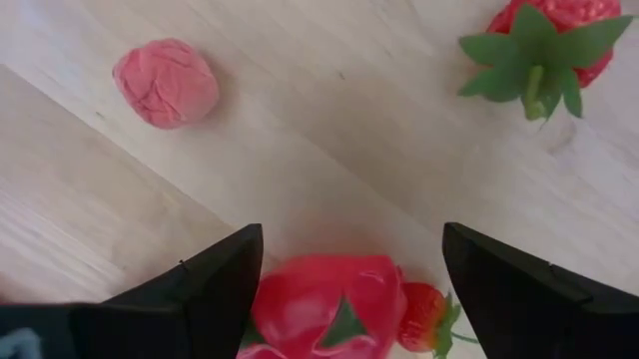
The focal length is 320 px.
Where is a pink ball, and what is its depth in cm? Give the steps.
Location: (167, 82)
Opposite edges: (131, 106), (204, 60)
Apparent size = sqrt((204 - 131)**2 + (106 - 60)**2) = 86 px
Real size ~ 2.6 cm
Depth = focal length * real size / apparent size = 320 * 2.6 / 86 = 9.7 cm
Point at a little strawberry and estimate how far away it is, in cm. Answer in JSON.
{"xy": [424, 314], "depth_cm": 11.6}
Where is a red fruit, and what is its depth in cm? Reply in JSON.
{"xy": [329, 305], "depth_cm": 8.7}
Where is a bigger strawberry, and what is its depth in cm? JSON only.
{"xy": [545, 40], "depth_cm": 8.1}
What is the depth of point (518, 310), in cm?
7.0
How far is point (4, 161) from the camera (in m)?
0.133
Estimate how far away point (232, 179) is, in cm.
12.6
